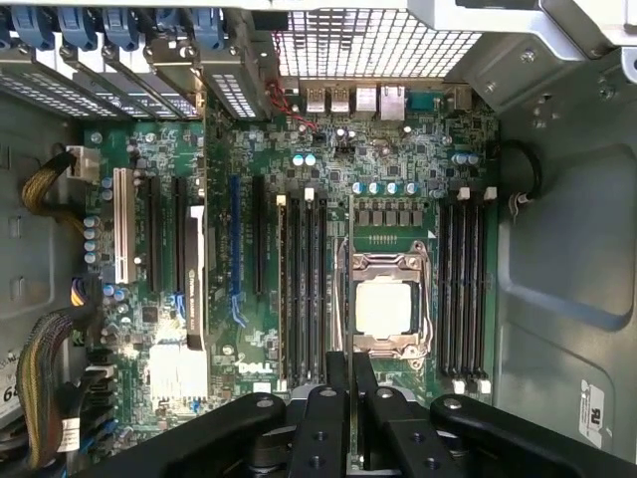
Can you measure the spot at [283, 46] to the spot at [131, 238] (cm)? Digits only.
17.9
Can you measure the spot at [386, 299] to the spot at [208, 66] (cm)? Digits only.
20.1
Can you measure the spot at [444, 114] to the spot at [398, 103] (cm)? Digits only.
5.1
